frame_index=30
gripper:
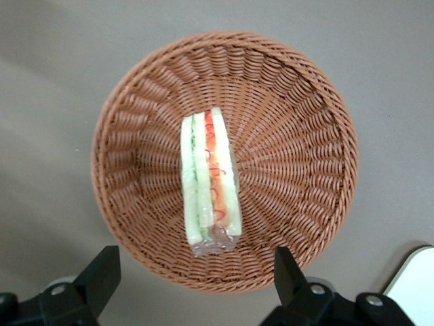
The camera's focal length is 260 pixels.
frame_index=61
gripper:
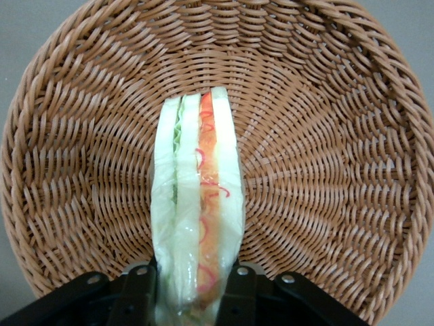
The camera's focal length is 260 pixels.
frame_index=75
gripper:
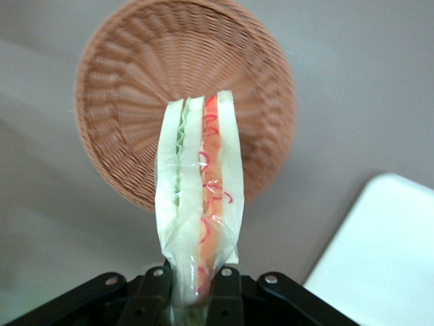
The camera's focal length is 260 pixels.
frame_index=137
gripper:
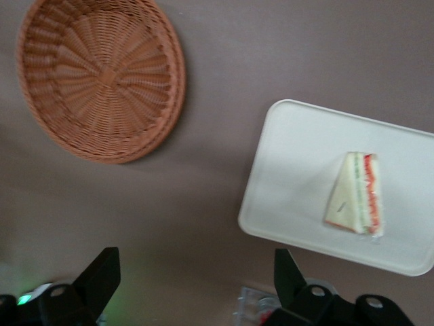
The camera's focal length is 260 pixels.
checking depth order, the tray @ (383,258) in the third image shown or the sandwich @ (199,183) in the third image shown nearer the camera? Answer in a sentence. Of the tray @ (383,258) in the third image shown and the sandwich @ (199,183) in the third image shown, the shallower in depth is the sandwich.
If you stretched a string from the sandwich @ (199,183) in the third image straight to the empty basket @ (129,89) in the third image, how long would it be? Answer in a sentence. A string stretched from the sandwich @ (199,183) in the third image to the empty basket @ (129,89) in the third image would measure 29.1 cm.
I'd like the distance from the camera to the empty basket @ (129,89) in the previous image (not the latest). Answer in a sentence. The image puts the empty basket @ (129,89) in the previous image (not the latest) at a depth of 38.0 cm.
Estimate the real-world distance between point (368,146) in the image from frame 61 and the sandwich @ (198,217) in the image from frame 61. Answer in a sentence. The vector from point (368,146) in the image from frame 61 to the sandwich @ (198,217) in the image from frame 61 has a length of 14.9 cm.
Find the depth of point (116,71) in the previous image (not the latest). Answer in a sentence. The depth of point (116,71) in the previous image (not the latest) is 36.6 cm.
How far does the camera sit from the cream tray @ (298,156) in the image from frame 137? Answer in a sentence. The z-distance from the camera to the cream tray @ (298,156) in the image from frame 137 is 47.7 cm.
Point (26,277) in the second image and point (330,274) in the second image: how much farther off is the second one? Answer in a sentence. Compared with point (26,277) in the second image, point (330,274) in the second image is farther from the lens by 3.5 cm.
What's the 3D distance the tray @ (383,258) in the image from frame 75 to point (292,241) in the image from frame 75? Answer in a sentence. The distance of the tray @ (383,258) in the image from frame 75 from point (292,241) in the image from frame 75 is about 14.9 cm.
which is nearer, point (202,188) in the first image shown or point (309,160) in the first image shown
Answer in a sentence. Depth-wise, of point (202,188) in the first image shown and point (309,160) in the first image shown, the nearer is point (202,188) in the first image shown.
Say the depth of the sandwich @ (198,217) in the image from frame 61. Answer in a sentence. The estimated depth of the sandwich @ (198,217) in the image from frame 61 from the camera is 13.2 cm.
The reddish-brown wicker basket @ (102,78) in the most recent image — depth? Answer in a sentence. Relative to the camera, the reddish-brown wicker basket @ (102,78) in the most recent image sits at a depth of 47.0 cm.
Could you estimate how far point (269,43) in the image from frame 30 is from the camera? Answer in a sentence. The camera sees point (269,43) in the image from frame 30 at a depth of 26.4 cm.
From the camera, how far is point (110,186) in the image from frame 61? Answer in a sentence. The camera sees point (110,186) in the image from frame 61 at a depth of 21.6 cm.
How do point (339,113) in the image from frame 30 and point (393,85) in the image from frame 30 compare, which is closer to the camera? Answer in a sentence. Of point (339,113) in the image from frame 30 and point (393,85) in the image from frame 30, the one in front from the camera's view is point (339,113) in the image from frame 30.
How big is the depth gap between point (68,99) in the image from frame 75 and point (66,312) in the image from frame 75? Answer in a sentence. Along the depth axis, point (68,99) in the image from frame 75 lies beyond point (66,312) in the image from frame 75 by 31.6 cm.
